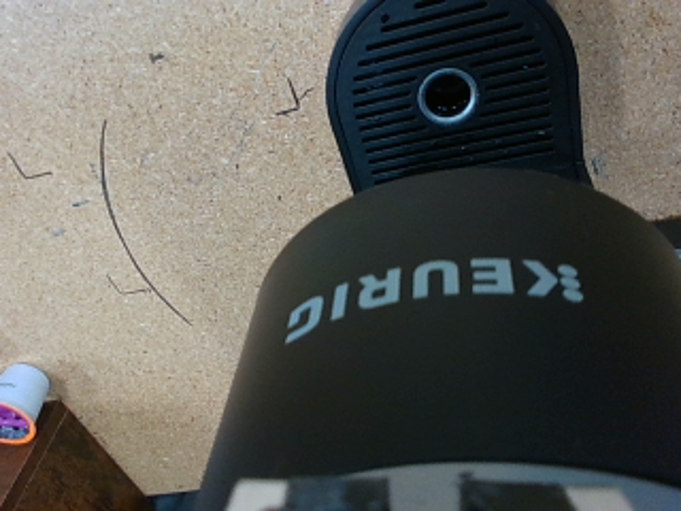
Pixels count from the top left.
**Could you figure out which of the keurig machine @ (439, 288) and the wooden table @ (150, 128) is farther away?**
The wooden table

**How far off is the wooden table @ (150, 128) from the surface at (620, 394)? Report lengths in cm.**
Roughly 32.9 centimeters

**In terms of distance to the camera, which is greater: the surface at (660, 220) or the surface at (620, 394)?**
The surface at (660, 220)

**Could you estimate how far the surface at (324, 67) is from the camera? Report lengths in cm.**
Roughly 34.1 centimeters

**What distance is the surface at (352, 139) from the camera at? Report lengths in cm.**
Roughly 33.2 centimeters

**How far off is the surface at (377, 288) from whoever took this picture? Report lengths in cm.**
Roughly 12.2 centimeters

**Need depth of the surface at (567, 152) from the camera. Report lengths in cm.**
Roughly 32.6 centimeters

